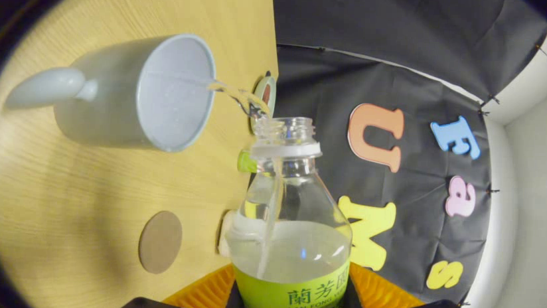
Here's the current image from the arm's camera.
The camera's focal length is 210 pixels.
- How far into the scene is the spot at (x=431, y=96), counting from the camera?
- 86.9 cm
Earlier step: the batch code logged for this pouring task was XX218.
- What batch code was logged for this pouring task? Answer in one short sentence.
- The batch code logged was XX218.
- Straight-line distance, the spot at (x=369, y=136) to the round brown coaster at pixel (x=160, y=241)?
- 82.4 cm
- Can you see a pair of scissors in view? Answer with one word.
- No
- Depth of the round brown coaster at pixel (x=160, y=241) from the viewer?
- 29.2 cm
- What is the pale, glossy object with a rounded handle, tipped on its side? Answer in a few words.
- A light-coloured mug
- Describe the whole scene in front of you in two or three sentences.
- A clear plastic bottle with a green label stands out in the foreground, with a stream of liquid between its open mouth and a tilted pale mug. Beside them is a light wood-look surface with a round brown disc on it. A dark backdrop is decorated with colourful letters.
- What's the camera depth reading for the spot at (x=329, y=182)?
- 77.0 cm
